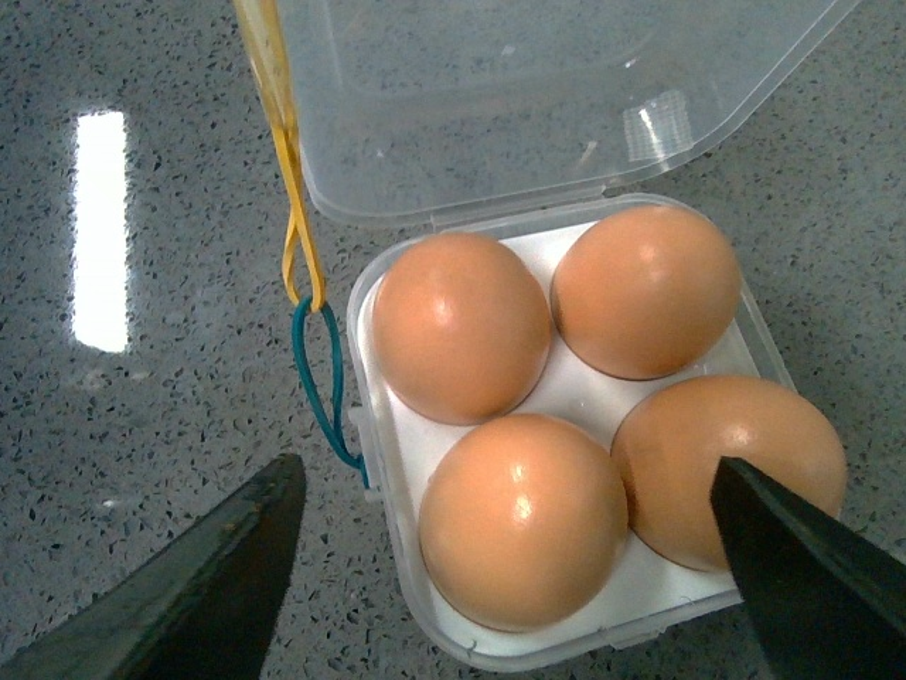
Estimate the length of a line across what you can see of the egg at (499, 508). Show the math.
Physical span ≈ 3.9 cm
Opposite edges: (435, 470), (608, 573)
Span in the image = √((608 - 435)² + (573 - 470)²) = 201 px
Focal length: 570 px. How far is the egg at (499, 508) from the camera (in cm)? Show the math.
Distance from the camera = focal length × physical span / span in the image = 570 × 3.9 / 201 = 11.1 cm
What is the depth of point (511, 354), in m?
0.12
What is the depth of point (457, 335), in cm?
11.4
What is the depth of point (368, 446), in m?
0.13
